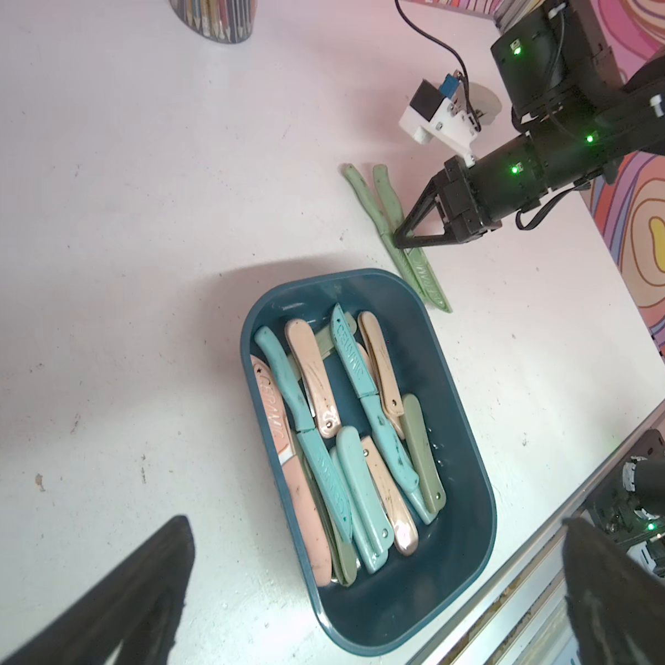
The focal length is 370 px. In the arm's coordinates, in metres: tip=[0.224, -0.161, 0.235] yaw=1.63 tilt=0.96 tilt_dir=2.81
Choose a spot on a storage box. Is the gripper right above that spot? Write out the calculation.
Storage box: at (414, 605)
Where the gripper would land: (235, 507)
Offset right in the image ≈ 0.122 m
Offset up in the image ≈ -0.060 m
Image right, in the arm's axes = (cos(yaw), sin(yaw)) = (cos(1.63), sin(1.63)) = (-0.059, 0.998)
Image up, in the arm's axes = (-sin(yaw), cos(yaw)) = (-0.998, -0.059)
Move = offset right * image right + offset up * image up = 0.122 * (-0.059, 0.998) + (-0.060) * (-0.998, -0.059) = (0.053, 0.125) m
Target = tip + move = (0.224, -0.161) + (0.053, 0.125) = (0.277, -0.036) m
Length of the move = sqrt(0.053^2 + 0.125^2) = 0.136 m
Lined up (within 0.02 m)? 0.136 >= 0.02, so no
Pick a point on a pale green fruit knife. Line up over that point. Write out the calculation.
Pale green fruit knife: at (421, 270)
Where the gripper would land: (235, 507)
Offset right in the image ≈ 0.170 m
Offset up in the image ≈ 0.224 m
Image right, in the arm's axes = (cos(yaw), sin(yaw)) = (cos(1.63), sin(1.63)) = (-0.059, 0.998)
Image up, in the arm's axes = (-sin(yaw), cos(yaw)) = (-0.998, -0.059)
Move = offset right * image right + offset up * image up = 0.170 * (-0.059, 0.998) + 0.224 * (-0.998, -0.059) = (-0.234, 0.156) m
Target = tip + move = (0.224, -0.161) + (-0.234, 0.156) = (-0.010, -0.005) m
Length of the move = sqrt((-0.234)^2 + 0.156^2) = 0.281 m
Already lined up (within 0.02 m)? 0.281 >= 0.02, so no
